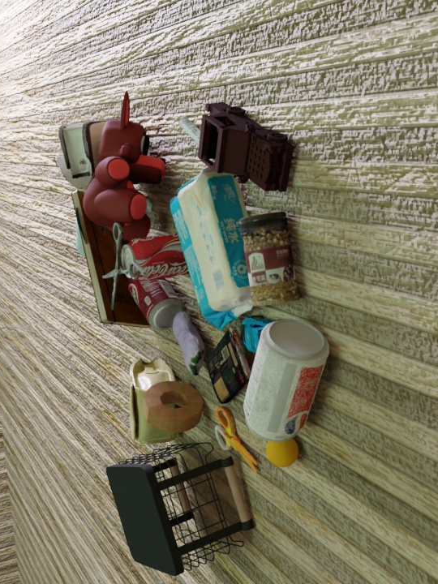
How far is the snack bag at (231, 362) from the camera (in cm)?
104.3
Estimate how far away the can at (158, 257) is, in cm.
112.5
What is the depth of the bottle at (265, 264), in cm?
88.1
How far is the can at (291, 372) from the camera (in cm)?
87.0
